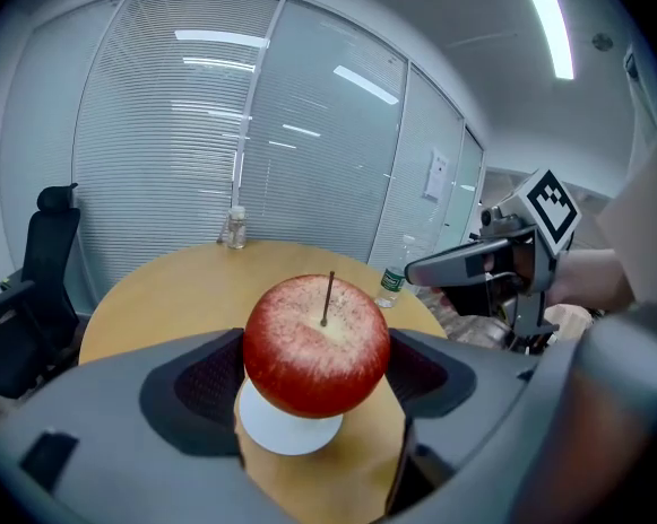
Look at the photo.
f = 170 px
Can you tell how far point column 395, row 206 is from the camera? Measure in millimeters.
1368 millimeters
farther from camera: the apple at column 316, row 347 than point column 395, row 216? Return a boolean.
false
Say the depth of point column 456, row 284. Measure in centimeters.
13.8 centimeters
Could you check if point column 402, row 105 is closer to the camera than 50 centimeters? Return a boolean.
false
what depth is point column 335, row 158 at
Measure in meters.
0.970 meters
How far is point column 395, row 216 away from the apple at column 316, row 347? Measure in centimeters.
153.7 centimeters
